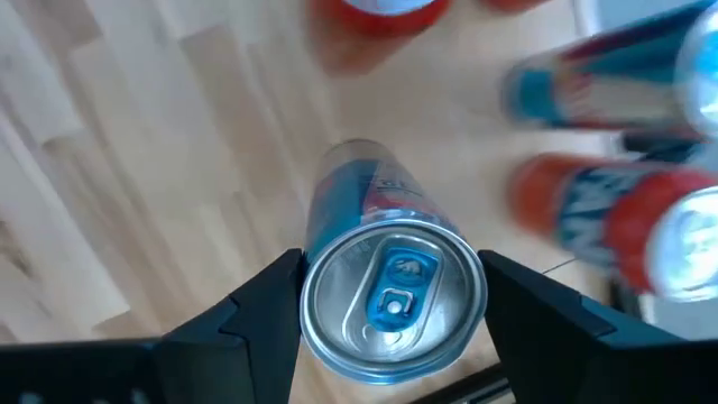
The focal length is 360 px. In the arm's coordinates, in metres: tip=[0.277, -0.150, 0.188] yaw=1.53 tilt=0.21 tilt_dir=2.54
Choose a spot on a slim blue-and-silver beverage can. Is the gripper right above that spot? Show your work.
Slim blue-and-silver beverage can: at (386, 269)
Spot straight below the gripper: (400, 265)
Error right in the picture ~ -0.006 m
Error up in the picture ~ 0.003 m
Picture right, in the arm's axes = (cos(yaw), sin(yaw)) = (cos(1.53), sin(1.53)) = (0.041, 0.999)
Picture up, in the arm's axes = (-sin(yaw), cos(yaw)) = (-0.999, 0.041)
Move = error right * picture right + error up * picture up = -0.006 * (0.041, 0.999) + 0.003 * (-0.999, 0.041) = (-0.003, -0.006) m
New position = tip + move = (0.277, -0.150) + (-0.003, -0.006) = (0.274, -0.156) m
Length of the move = sqrt((-0.003)**2 + (-0.006)**2) = 0.007 m
Lined up (within 0.02 m)? 0.007 < 0.02, so yes
